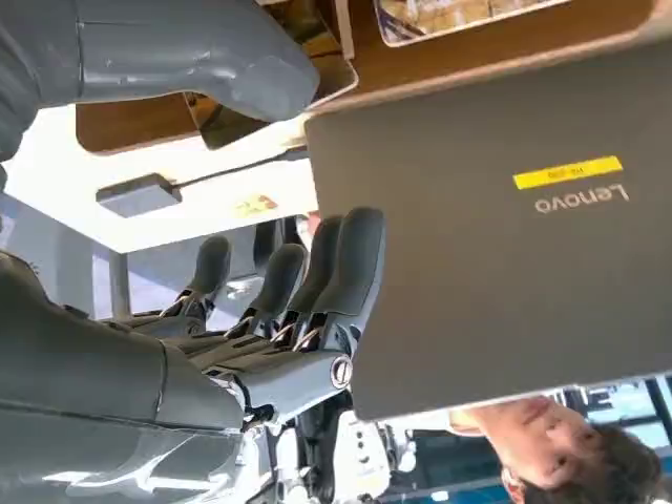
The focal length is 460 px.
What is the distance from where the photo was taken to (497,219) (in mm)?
321

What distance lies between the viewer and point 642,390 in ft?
15.581

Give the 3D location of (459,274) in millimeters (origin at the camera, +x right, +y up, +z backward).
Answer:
(81, -15, -306)

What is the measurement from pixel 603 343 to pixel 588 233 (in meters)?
0.075

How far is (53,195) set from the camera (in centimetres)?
42.4

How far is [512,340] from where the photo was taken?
281mm

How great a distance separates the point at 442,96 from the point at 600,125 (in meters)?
0.119

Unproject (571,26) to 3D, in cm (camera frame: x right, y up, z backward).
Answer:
(8.6, 8.3, -17.1)

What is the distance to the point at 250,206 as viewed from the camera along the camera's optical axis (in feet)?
1.731

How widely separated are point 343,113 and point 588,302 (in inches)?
9.19

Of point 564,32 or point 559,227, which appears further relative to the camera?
point 559,227

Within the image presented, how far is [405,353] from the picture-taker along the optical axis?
11.24 inches

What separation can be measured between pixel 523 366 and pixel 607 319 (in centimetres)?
5.9

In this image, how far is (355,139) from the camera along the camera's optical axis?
37.3 centimetres

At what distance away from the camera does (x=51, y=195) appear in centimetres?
42.3

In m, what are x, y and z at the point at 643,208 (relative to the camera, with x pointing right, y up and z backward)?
(0.204, 0.029, -0.311)

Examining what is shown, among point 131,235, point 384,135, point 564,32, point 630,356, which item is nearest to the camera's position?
point 564,32

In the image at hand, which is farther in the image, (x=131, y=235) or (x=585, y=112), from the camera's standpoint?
(x=131, y=235)

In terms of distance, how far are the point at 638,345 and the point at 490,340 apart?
81 millimetres

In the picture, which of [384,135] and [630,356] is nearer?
[630,356]

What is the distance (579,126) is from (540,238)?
0.104 metres

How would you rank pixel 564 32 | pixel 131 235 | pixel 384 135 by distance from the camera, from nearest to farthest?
pixel 564 32, pixel 384 135, pixel 131 235

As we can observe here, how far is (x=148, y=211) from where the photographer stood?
461mm
